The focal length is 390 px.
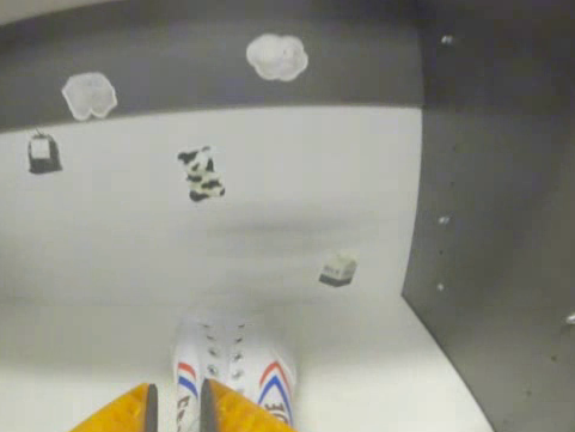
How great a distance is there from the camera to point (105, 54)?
267mm

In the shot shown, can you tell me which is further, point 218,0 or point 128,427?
point 218,0

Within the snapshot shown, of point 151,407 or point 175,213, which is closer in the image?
point 151,407

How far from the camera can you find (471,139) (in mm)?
255

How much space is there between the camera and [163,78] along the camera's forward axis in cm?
28.4

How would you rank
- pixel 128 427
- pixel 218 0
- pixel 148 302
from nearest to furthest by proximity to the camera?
pixel 128 427
pixel 218 0
pixel 148 302

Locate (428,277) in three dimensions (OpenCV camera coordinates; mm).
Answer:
(132, 59, 334)

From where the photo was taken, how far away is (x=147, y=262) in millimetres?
333

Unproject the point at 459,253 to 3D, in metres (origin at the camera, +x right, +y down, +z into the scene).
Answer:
(0.138, 0.030, 0.283)

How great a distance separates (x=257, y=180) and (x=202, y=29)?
5.95 inches

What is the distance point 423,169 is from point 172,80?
235 mm

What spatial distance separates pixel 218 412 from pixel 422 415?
7.30 inches

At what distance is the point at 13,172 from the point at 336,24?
326 millimetres

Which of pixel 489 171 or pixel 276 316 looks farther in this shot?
pixel 276 316

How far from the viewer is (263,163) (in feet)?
1.05

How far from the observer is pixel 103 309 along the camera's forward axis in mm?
334

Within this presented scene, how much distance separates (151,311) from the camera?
1.106 ft

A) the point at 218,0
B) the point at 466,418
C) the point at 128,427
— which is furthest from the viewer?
the point at 218,0

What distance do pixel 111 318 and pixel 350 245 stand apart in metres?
0.24

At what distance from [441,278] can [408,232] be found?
0.231 feet

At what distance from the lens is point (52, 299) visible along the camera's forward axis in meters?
0.33

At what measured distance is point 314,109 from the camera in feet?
1.03

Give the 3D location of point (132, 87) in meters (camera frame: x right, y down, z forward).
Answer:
(-0.121, -0.122, 0.281)
